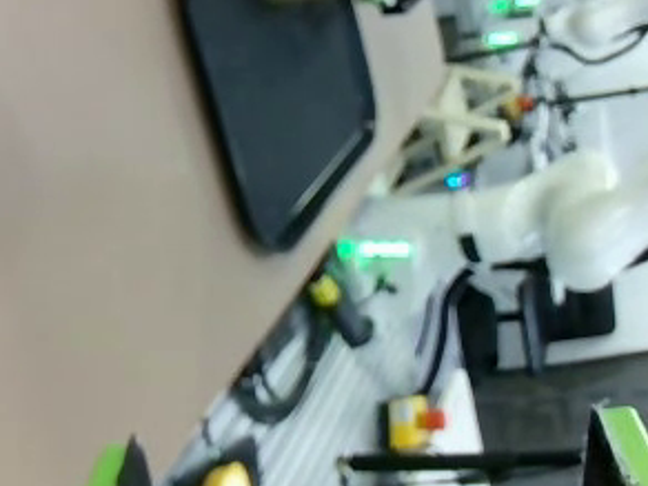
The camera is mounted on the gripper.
<question>I need to know if the spot at (x=5, y=220) is closer than 2 feet to the camera. Return a boolean.</question>
<answer>true</answer>
<question>The spot at (x=451, y=254) and the spot at (x=640, y=107): which of them is farther from the lens? Reply in plain English.</question>
<answer>The farther one is the spot at (x=640, y=107).</answer>
<question>depth from camera for the spot at (x=547, y=138)
Give it in feet. Reply in plain English.</question>
<answer>The depth is 9.0 feet.</answer>
<question>Which object lies further away from the lens, the spot at (x=254, y=456) or the spot at (x=436, y=371)? Reply in plain English.</question>
<answer>the spot at (x=436, y=371)</answer>
<question>Give me the range from the camera to the spot at (x=254, y=480). Give it in feet. Reply in plain English.</question>
<answer>The spot at (x=254, y=480) sits about 2.9 feet away.</answer>
